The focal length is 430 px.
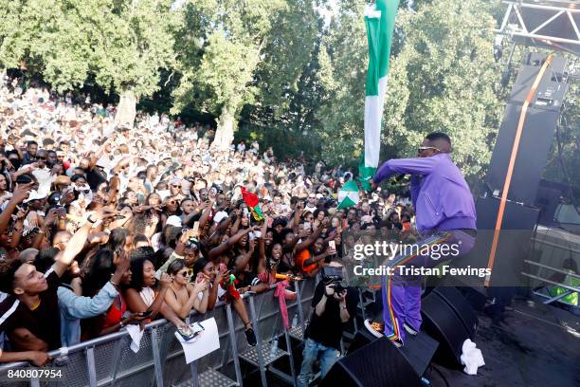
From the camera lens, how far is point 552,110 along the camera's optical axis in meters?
8.72

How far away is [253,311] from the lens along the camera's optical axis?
5.27 metres

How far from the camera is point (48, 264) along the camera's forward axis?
3.97 meters

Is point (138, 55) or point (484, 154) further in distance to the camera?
point (138, 55)

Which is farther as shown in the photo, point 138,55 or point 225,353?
point 138,55

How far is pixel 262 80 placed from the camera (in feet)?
85.9

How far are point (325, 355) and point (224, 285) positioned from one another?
1.46 m

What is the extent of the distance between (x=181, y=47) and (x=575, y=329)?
23.7 m

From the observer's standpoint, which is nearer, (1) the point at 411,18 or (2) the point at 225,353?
(2) the point at 225,353

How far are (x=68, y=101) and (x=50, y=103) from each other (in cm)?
439

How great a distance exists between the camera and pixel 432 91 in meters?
18.8

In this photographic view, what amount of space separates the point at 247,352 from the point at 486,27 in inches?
684

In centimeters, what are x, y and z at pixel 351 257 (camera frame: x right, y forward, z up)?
(125, 886, -131)

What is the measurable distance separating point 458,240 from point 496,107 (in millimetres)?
17057

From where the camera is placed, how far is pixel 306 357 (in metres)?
5.17

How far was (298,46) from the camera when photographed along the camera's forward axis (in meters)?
25.0

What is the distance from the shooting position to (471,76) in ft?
58.5

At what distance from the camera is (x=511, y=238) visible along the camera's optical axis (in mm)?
8703

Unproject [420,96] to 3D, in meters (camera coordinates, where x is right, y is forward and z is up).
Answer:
(5.59, 18.64, 4.17)

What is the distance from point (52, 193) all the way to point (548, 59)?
957 centimetres

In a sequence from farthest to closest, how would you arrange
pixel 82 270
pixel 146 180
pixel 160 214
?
pixel 146 180 → pixel 160 214 → pixel 82 270

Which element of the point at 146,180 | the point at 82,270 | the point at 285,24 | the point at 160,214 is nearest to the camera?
the point at 82,270

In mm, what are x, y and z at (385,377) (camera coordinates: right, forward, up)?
(800, 3646, -1540)
